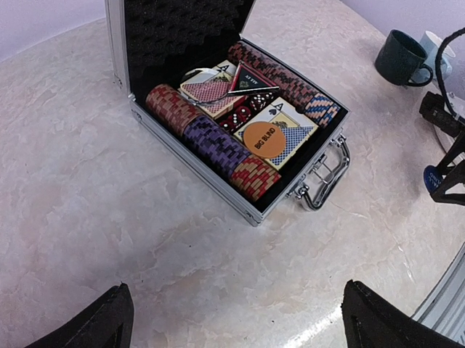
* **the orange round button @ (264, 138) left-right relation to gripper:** right
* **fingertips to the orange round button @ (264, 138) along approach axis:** 0.21 m
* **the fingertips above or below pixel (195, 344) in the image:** above
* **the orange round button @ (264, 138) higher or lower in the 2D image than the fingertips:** higher
